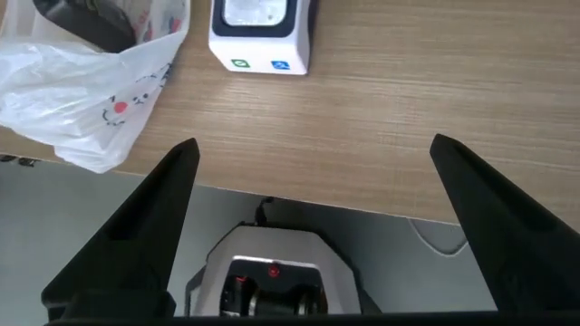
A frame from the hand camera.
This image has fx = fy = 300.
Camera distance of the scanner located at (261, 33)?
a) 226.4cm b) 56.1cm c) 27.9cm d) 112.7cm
c)
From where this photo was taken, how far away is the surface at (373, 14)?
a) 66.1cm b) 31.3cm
b)
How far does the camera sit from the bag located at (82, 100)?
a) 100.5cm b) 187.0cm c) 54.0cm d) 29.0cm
d)
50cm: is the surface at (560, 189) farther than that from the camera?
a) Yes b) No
b)
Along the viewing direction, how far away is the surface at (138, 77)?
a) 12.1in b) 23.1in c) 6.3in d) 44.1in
a)
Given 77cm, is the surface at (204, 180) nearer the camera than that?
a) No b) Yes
b)
